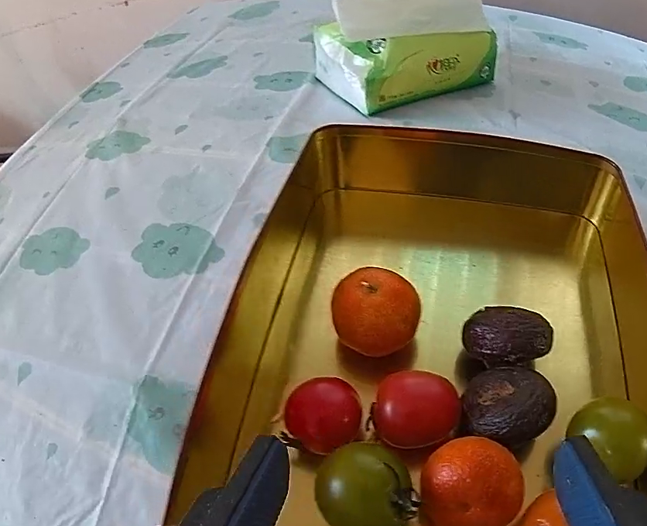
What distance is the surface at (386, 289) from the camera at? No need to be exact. Roughly 8in
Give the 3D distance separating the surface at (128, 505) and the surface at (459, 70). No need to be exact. Roughly 15in
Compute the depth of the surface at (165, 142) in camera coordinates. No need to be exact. Roughly 15in
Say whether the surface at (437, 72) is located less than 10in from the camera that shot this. Nope
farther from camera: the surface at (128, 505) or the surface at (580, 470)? The surface at (128, 505)
